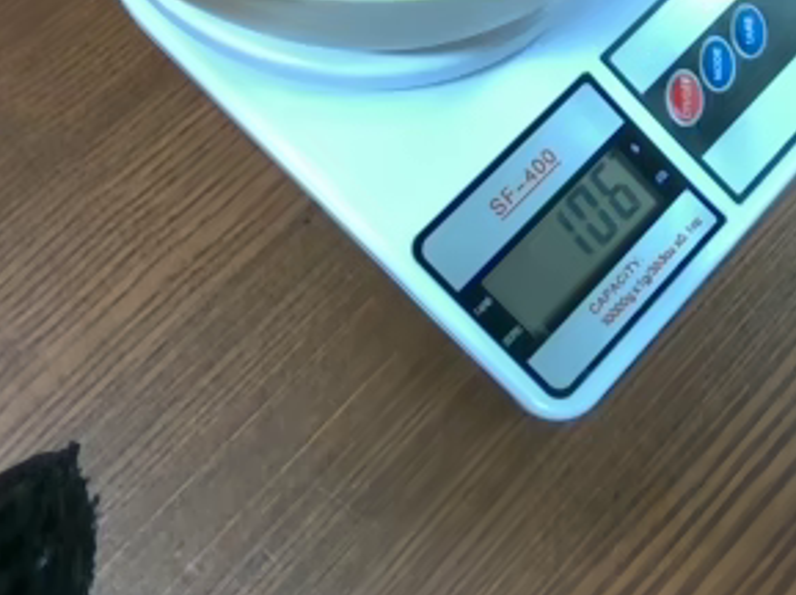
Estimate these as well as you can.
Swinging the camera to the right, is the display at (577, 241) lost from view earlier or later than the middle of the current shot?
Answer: later
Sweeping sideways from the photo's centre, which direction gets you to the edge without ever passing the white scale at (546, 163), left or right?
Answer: left
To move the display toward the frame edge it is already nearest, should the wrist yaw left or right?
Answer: left
